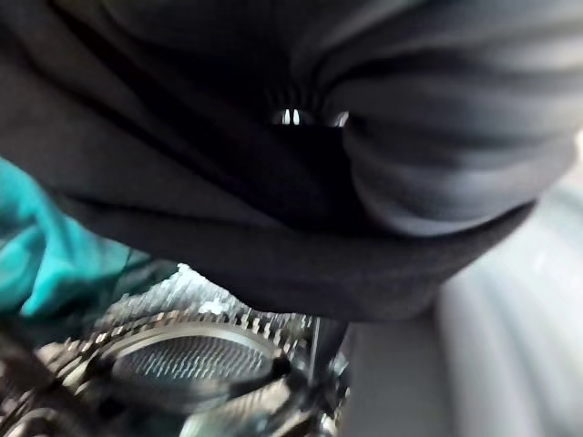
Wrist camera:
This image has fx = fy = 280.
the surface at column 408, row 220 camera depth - 2.5 in
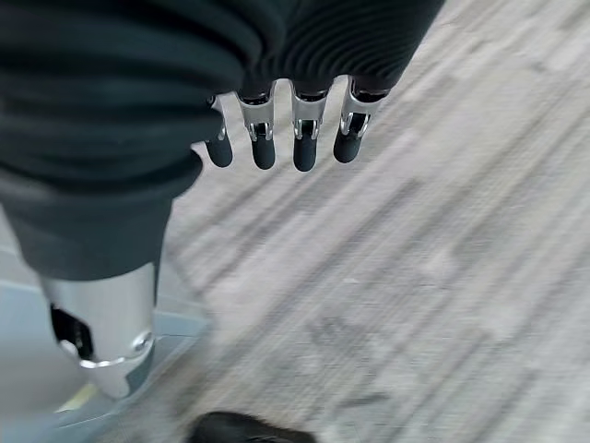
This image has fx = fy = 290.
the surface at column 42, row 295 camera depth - 8.4 in
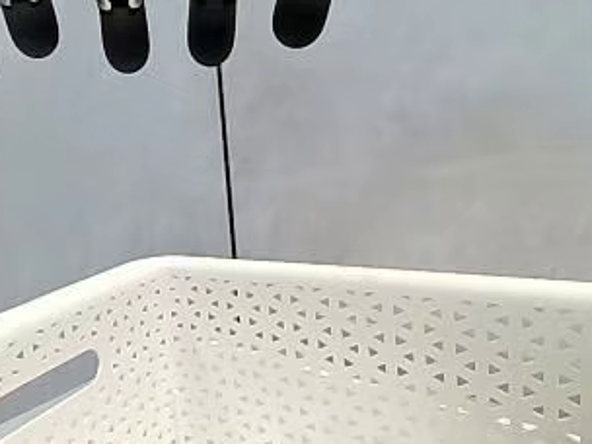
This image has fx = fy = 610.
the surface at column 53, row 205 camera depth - 26.2 in
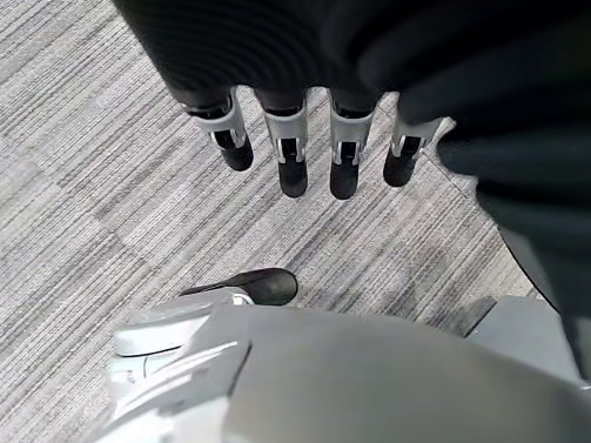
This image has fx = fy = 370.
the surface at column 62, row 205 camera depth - 23.3 in
